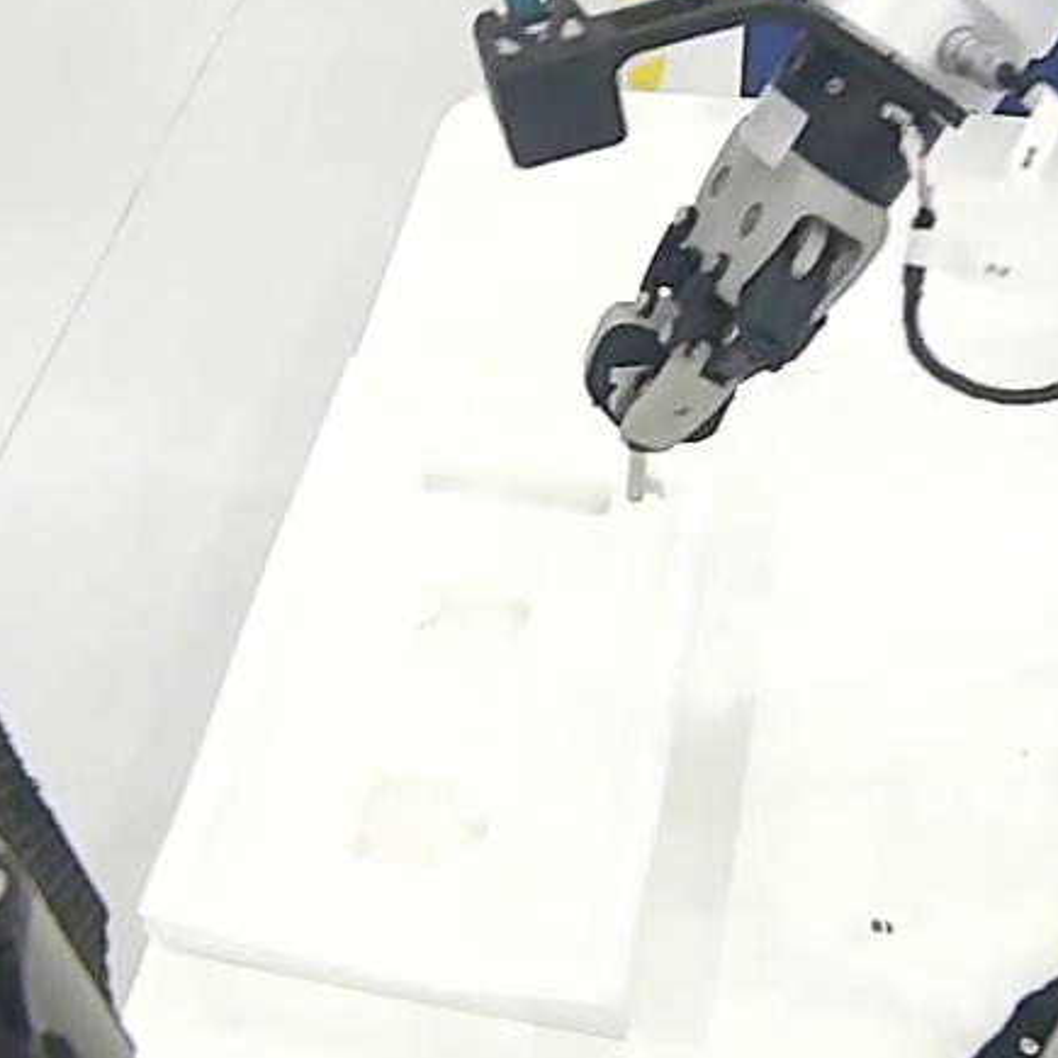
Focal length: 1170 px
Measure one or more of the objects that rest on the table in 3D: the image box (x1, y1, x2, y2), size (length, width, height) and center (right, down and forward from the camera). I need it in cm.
white foam tray: [141, 401, 693, 1034], [27.9, 19.7, 3.8], [-3.1, 7.0, 53.3] cm

